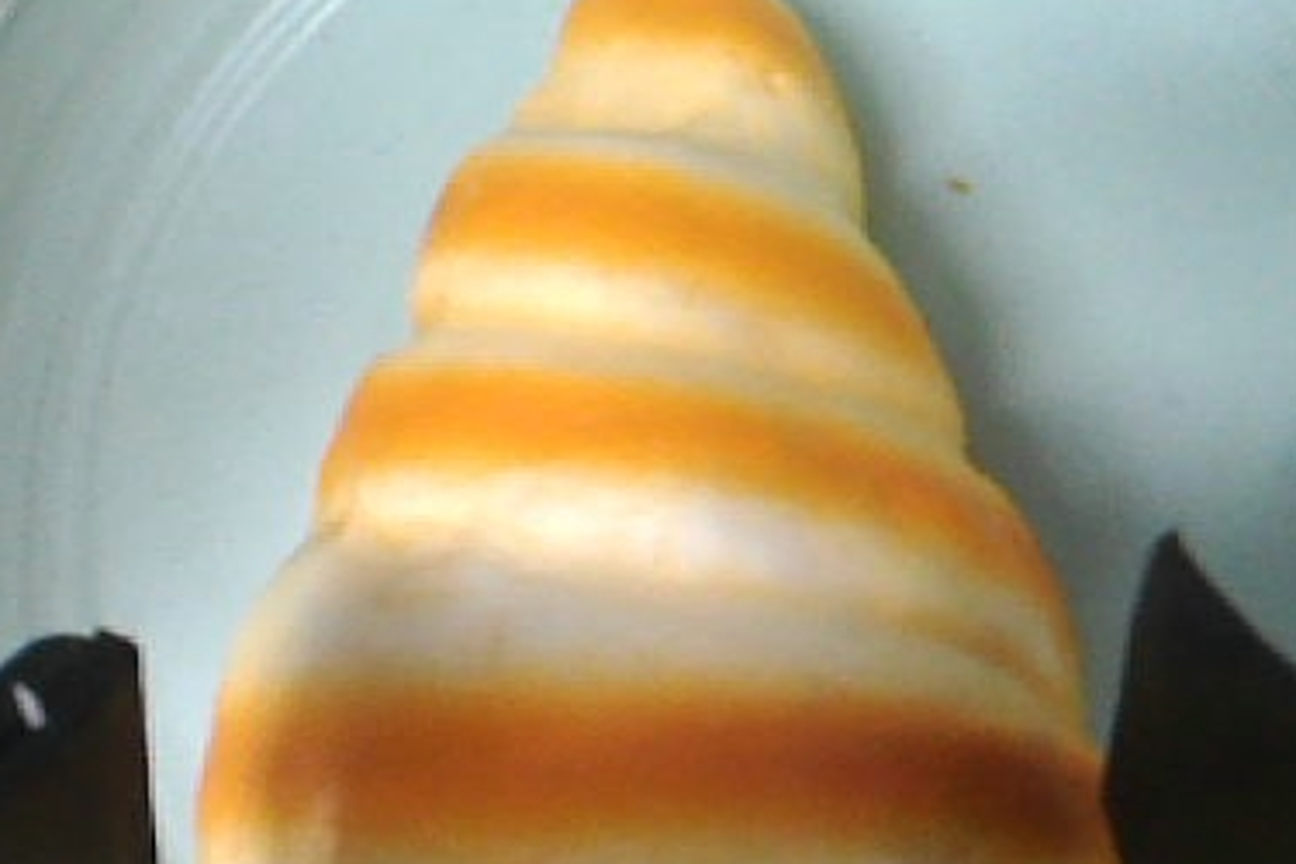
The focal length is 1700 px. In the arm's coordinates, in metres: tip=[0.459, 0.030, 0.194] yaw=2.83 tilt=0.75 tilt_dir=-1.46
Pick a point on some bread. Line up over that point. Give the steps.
Bread: at (648, 803)
Going straight down, the gripper lands at: (681, 753)
Error right in the picture ≈ -0.002 m
Error up in the picture ≈ -0.004 m
Picture right, in the arm's axes = (cos(yaw), sin(yaw)) = (cos(2.83), sin(2.83)) = (-0.952, 0.307)
Picture up, in the arm's axes = (-sin(yaw), cos(yaw)) = (-0.307, -0.952)
Move = error right × picture right + error up × picture up = -0.002 × (-0.952, 0.307) + (-0.004) × (-0.307, -0.952) = (0.003, 0.003) m
Goal = tip + move = (0.459, 0.030) + (0.003, 0.003) = (0.462, 0.033) m
Length of the move = √(0.003² + 0.003²) = 0.004 m
Lined up already (within 0.02 m)? 0.004 < 0.02, so yes
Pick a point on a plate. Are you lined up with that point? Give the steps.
Plate: at (1276, 105)
Going straight down, the gripper lands at: (681, 753)
Error right in the picture ≈ 0.049 m
Error up in the picture ≈ 0.063 m
Picture right, in the arm's axes = (cos(yaw), sin(yaw)) = (cos(2.83), sin(2.83)) = (-0.952, 0.307)
Picture up, in the arm's axes = (-sin(yaw), cos(yaw)) = (-0.307, -0.952)
Move = error right × picture right + error up × picture up = 0.049 × (-0.952, 0.307) + 0.063 × (-0.307, -0.952) = (-0.066, -0.045) m
Goal = tip + move = (0.459, 0.030) + (-0.066, -0.045) = (0.393, -0.015) m
Length of the move = √((-0.066)² + (-0.045)²) = 0.080 m
Lined up (within 0.02 m)? 0.080 ≥ 0.02, so no
